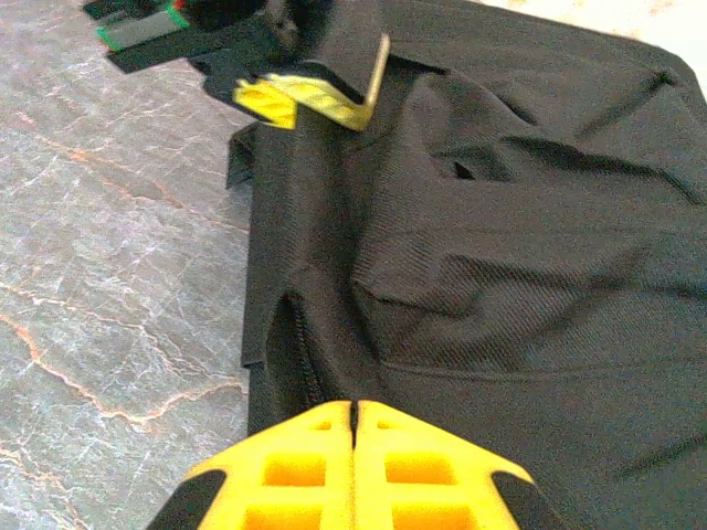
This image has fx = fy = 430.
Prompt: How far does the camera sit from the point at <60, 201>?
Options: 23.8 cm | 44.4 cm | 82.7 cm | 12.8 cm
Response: 23.8 cm

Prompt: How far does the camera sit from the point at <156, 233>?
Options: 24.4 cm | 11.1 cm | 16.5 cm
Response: 24.4 cm

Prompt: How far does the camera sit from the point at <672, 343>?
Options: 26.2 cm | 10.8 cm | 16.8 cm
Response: 16.8 cm

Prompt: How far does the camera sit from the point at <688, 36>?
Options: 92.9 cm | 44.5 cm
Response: 44.5 cm

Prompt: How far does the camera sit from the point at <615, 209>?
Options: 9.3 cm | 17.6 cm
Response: 17.6 cm

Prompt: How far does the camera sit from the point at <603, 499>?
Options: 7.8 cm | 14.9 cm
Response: 14.9 cm

